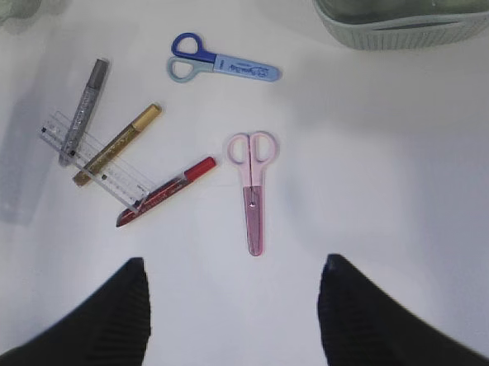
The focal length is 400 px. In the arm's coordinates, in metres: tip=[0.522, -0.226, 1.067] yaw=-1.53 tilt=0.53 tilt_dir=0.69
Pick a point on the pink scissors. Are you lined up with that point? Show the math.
Pink scissors: at (251, 165)
Spot straight below the gripper: (323, 204)
Gap right in the image ≈ -0.071 m
Gap up in the image ≈ 0.039 m
Image right, in the arm's axes = (cos(yaw), sin(yaw)) = (cos(-1.53), sin(-1.53)) = (0.041, -0.999)
Image up, in the arm's axes = (-sin(yaw), cos(yaw)) = (0.999, 0.041)
Move = gap right × image right + gap up × image up = -0.071 × (0.041, -0.999) + 0.039 × (0.999, 0.041) = (0.036, 0.073) m
Goal = tip + move = (0.522, -0.226) + (0.036, 0.073) = (0.558, -0.153) m
Distance to move = √(0.036² + 0.073²) = 0.081 m
Lined up (within 0.02 m)? 0.081 ≥ 0.02, so no
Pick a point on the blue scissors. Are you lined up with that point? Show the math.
Blue scissors: at (203, 61)
Spot straight below the gripper: (323, 204)
Gap right in the image ≈ -0.124 m
Gap up in the image ≈ 0.150 m
Image right, in the arm's axes = (cos(yaw), sin(yaw)) = (cos(-1.53), sin(-1.53)) = (0.041, -0.999)
Image up, in the arm's axes = (-sin(yaw), cos(yaw)) = (0.999, 0.041)
Move = gap right × image right + gap up × image up = -0.124 × (0.041, -0.999) + 0.150 × (0.999, 0.041) = (0.145, 0.130) m
Goal = tip + move = (0.522, -0.226) + (0.145, 0.130) = (0.667, -0.096) m
Distance to move = √(0.145² + 0.130²) = 0.195 m
Lined up (within 0.02 m)? 0.195 ≥ 0.02, so no
